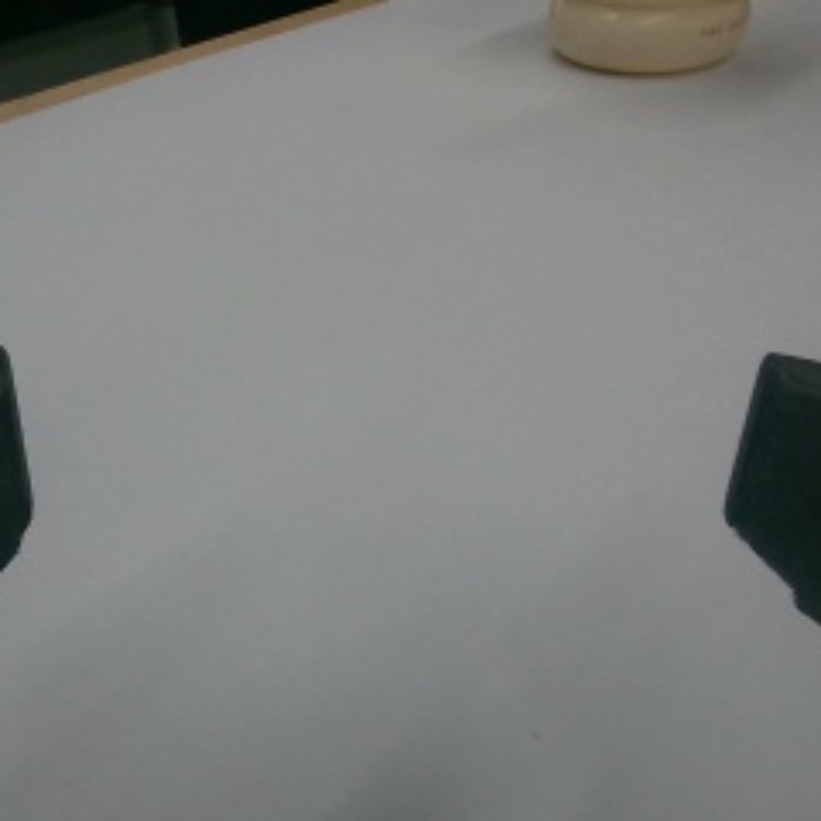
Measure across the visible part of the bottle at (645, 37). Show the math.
Actual span ≈ 9.4 cm
Edge pixels: (555, 37), (740, 37)
Span in the image = 740 − 555 = 185 px
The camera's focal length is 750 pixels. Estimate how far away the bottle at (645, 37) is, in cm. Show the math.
Depth = focal length × actual span ÷ span in the image = 750 × 9.4 ÷ 185 = 38.1 cm
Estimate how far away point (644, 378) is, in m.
0.210
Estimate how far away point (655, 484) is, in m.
0.180
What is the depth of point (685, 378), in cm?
20.9
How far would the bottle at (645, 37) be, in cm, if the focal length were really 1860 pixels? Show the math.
Depth = focal length × actual span ÷ span in the image = 1860 × 9.4 ÷ 185 = 94.5 cm
